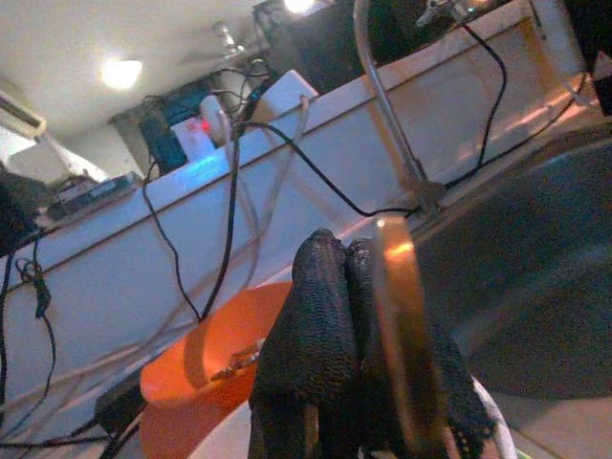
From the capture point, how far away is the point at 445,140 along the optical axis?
652mm

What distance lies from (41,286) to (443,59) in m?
0.644

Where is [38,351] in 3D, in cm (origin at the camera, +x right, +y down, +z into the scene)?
(-33.2, 15.1, 47.0)

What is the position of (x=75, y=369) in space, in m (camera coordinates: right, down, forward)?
(-0.293, 0.177, 0.480)

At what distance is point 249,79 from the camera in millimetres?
601

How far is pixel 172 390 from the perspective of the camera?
36.0cm

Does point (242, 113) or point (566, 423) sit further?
point (242, 113)

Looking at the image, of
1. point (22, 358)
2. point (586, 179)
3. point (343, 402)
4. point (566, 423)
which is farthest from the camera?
point (586, 179)

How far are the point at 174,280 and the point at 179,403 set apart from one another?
9.11 inches

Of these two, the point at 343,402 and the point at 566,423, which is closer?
the point at 343,402

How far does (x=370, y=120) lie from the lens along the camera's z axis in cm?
59.1

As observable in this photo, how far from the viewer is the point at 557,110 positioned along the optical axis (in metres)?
0.706

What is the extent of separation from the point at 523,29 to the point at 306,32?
0.386m

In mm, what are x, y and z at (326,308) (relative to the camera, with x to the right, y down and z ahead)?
(3, 14, 65)

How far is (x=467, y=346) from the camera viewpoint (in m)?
0.535

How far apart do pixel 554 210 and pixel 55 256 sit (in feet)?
2.256

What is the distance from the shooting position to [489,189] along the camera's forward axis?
579mm

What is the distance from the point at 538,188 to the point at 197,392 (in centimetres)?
54.7

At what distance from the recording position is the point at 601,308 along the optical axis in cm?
49.7

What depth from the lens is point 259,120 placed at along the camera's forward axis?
53.7cm

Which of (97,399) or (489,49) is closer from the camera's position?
(97,399)

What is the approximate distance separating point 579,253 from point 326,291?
65.1cm

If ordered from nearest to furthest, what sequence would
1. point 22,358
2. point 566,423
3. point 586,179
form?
point 566,423 < point 22,358 < point 586,179
